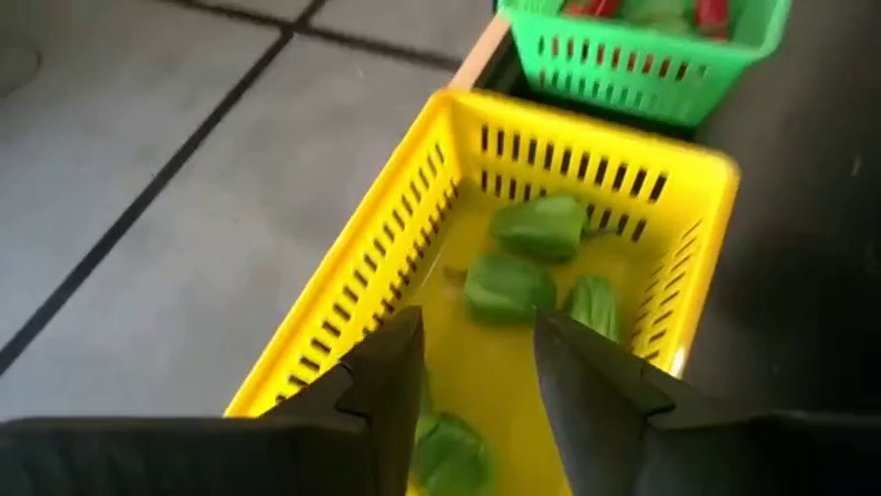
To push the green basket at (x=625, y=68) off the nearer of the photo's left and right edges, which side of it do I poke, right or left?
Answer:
left
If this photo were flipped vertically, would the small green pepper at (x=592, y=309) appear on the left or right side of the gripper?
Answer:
right
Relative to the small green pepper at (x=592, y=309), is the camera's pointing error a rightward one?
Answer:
no
